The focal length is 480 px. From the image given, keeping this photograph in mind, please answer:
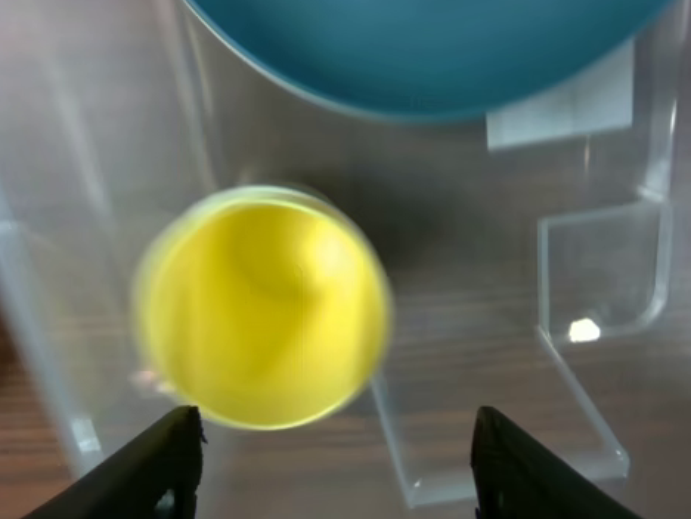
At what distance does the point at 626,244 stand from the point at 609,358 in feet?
0.232

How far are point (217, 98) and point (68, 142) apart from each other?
0.255 ft

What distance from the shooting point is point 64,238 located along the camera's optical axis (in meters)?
0.249

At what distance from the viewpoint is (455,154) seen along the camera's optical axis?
0.243 m

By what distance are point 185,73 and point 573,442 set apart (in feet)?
1.022

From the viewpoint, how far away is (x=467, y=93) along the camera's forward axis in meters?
0.193

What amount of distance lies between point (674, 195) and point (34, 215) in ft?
1.102

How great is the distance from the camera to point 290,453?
0.979 ft

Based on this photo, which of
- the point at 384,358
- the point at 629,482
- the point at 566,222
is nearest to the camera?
the point at 566,222

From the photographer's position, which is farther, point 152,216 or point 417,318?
point 417,318

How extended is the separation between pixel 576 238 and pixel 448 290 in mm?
74

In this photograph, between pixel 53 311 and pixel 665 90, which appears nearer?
pixel 665 90

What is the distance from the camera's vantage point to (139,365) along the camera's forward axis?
27.5 centimetres

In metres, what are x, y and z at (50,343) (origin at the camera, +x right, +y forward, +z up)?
(-0.167, 0.268, -0.048)

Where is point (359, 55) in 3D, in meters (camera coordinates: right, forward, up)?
(0.006, 0.206, 0.088)

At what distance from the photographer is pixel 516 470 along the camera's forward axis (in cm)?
7.3

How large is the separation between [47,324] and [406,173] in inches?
8.41

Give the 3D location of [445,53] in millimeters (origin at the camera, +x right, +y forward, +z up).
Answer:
(43, 207, 89)

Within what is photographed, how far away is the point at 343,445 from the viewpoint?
29.8 cm

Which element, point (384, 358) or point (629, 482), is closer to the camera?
point (384, 358)

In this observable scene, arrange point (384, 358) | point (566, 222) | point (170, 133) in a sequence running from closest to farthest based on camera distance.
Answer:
point (170, 133) → point (566, 222) → point (384, 358)

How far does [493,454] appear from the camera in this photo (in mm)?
82

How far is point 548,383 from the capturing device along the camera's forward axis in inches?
11.39
